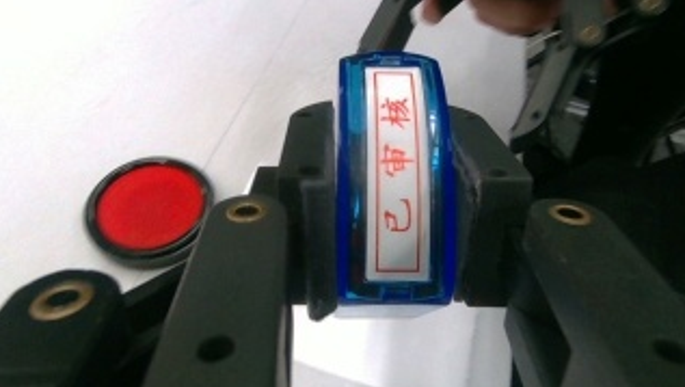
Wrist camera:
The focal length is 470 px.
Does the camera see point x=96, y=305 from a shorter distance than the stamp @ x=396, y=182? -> Yes.
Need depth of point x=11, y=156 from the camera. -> 11.2 inches.
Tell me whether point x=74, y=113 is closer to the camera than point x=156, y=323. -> No.
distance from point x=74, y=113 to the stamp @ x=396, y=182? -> 11.4 inches.
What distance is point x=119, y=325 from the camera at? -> 2.5 inches.
